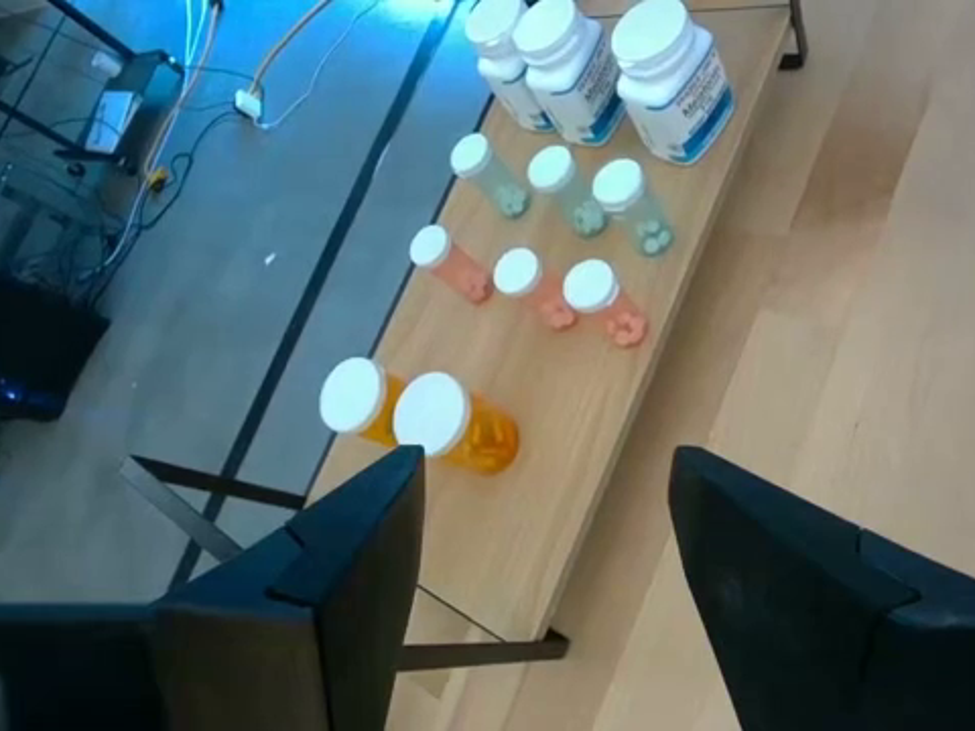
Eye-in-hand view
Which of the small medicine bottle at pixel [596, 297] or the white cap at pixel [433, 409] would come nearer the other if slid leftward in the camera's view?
the small medicine bottle
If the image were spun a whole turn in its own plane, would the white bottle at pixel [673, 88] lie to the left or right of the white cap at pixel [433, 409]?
right
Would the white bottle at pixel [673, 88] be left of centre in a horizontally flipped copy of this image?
yes
